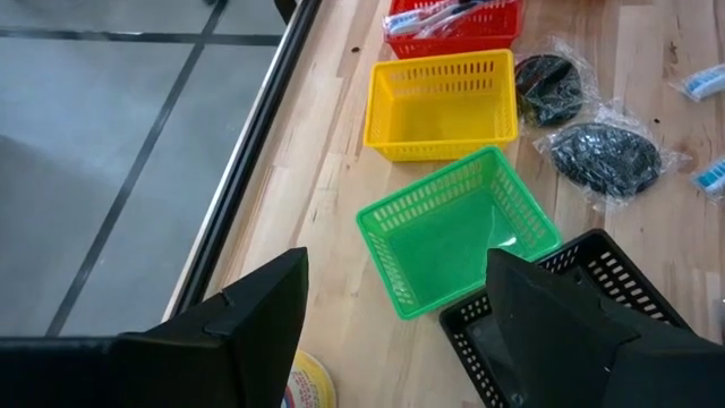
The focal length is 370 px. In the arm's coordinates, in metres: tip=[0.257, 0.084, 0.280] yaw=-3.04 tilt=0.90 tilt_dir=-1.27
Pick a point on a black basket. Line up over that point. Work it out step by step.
Black basket: at (590, 260)
Spot straight below the gripper: (449, 371)
Offset right in the picture ~ 0.135 m
Offset up in the picture ~ 0.084 m
Picture right, in the arm's axes = (cos(yaw), sin(yaw)) = (cos(-3.04), sin(-3.04)) = (-0.995, -0.101)
Picture up, in the arm's axes = (-sin(yaw), cos(yaw)) = (0.101, -0.995)
Move = offset right * picture right + offset up * picture up = 0.135 * (-0.995, -0.101) + 0.084 * (0.101, -0.995) = (-0.126, -0.097) m
New position = tip + move = (0.257, 0.084) + (-0.126, -0.097) = (0.131, -0.013) m
Distance to move = sqrt((-0.126)**2 + (-0.097)**2) = 0.159 m
Already lined up (within 0.02 m)? 0.159 >= 0.02, so no
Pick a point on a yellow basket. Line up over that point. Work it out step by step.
Yellow basket: at (442, 98)
Spot straight below the gripper: (449, 371)
Offset right in the picture ~ 0.028 m
Offset up in the picture ~ 0.301 m
Picture right, in the arm's axes = (cos(yaw), sin(yaw)) = (cos(-3.04), sin(-3.04)) = (-0.995, -0.101)
Picture up, in the arm's axes = (-sin(yaw), cos(yaw)) = (0.101, -0.995)
Move = offset right * picture right + offset up * picture up = 0.028 * (-0.995, -0.101) + 0.301 * (0.101, -0.995) = (0.003, -0.302) m
New position = tip + move = (0.257, 0.084) + (0.003, -0.302) = (0.260, -0.218) m
Distance to move = sqrt(0.003**2 + (-0.302)**2) = 0.302 m
Already lined up (within 0.02 m)? 0.302 >= 0.02, so no
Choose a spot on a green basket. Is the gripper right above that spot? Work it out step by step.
Green basket: at (467, 211)
Spot straight below the gripper: (449, 371)
Offset right in the picture ~ 0.037 m
Offset up in the picture ~ 0.153 m
Picture right, in the arm's axes = (cos(yaw), sin(yaw)) = (cos(-3.04), sin(-3.04)) = (-0.995, -0.101)
Picture up, in the arm's axes = (-sin(yaw), cos(yaw)) = (0.101, -0.995)
Move = offset right * picture right + offset up * picture up = 0.037 * (-0.995, -0.101) + 0.153 * (0.101, -0.995) = (-0.021, -0.156) m
New position = tip + move = (0.257, 0.084) + (-0.021, -0.156) = (0.236, -0.072) m
Distance to move = sqrt((-0.021)**2 + (-0.156)**2) = 0.157 m
Lined up (within 0.02 m)? 0.157 >= 0.02, so no
